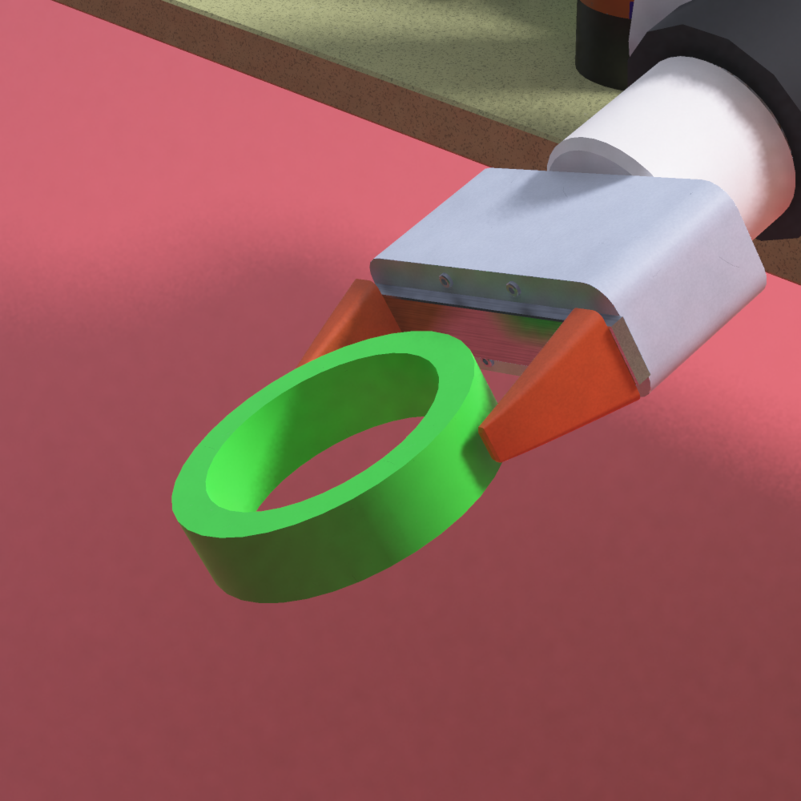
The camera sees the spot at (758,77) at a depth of 0.69 m.
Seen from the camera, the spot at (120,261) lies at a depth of 2.58 m.
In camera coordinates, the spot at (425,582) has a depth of 1.98 m.
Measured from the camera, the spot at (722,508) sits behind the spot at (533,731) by 0.30 m.
